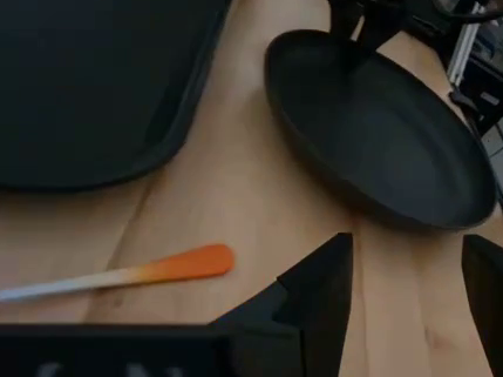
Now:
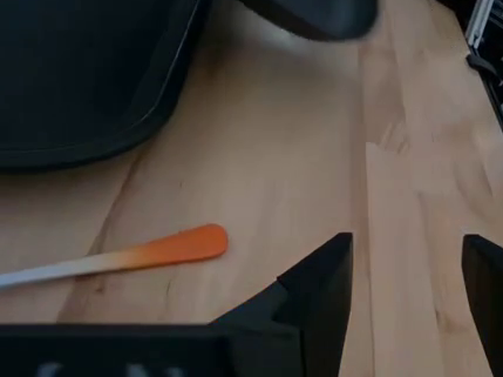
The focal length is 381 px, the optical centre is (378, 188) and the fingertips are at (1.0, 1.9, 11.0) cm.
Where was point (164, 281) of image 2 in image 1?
[175, 295]
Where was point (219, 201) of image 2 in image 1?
[224, 222]
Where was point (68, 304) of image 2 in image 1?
[88, 316]
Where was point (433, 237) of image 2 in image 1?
[420, 259]
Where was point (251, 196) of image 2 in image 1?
[253, 218]
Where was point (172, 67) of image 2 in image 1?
[185, 98]
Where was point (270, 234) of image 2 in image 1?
[270, 253]
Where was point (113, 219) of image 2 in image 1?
[128, 238]
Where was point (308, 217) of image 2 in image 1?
[306, 238]
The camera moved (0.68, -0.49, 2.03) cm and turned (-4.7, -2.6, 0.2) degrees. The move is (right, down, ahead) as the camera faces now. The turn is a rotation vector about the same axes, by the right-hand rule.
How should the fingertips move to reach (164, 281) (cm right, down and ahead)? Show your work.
Match in image 1: (175, 295)
Lens distortion: small
With the camera's turn undone = (175, 295) rotated by (4.7, 2.6, -0.2) degrees = (201, 261)
Parallax in x = 201 - 164 = 37 px
Pixels from centre = 201 - 378 = -177 px
Depth = (focal length · move right - pixels from centre · move ahead) / parallax = (381 · 0.68 - (-177) · 2.03) / 37 = (259.08 - (-359.31)) / 37 = 618.39 / 37 = 16.7 cm
Right of the camera = (x - centre x) · depth / focal length = (164 - 378) · 16.7 / 381 = -9.4 cm
Down from the camera = (y - centre y) · depth / focal length = (281 - 188) · 16.7 / 381 = 4.1 cm
Offset = (right, down, depth) - fingertips = (-9.4, 4.1, 16.7) - (1.0, 1.9, 11.0) = (-10.4, 2.2, 5.7) cm
Between the fingers? no
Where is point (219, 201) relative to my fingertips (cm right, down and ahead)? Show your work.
Match in image 1: (224, 222)
Lens distortion: small
With the camera's turn undone = (224, 222) rotated by (4.7, 2.6, -0.2) degrees = (244, 191)
Parallax in x = 244 - 219 = 25 px
Pixels from centre = 244 - 378 = -134 px
Depth = (focal length · move right - pixels from centre · move ahead) / parallax = (381 · 0.68 - (-134) · 2.03) / 25 = (259.08 - (-272.02)) / 25 = 531.1 / 25 = 21.2 cm
Right of the camera = (x - centre x) · depth / focal length = (219 - 378) · 21.2 / 381 = -8.8 cm
Down from the camera = (y - centre y) · depth / focal length = (201 - 188) · 21.2 / 381 = 0.7 cm
Offset = (right, down, depth) - fingertips = (-8.8, 0.7, 21.2) - (1.0, 1.9, 11.0) = (-9.8, -1.2, 10.2) cm
Between the fingers? no
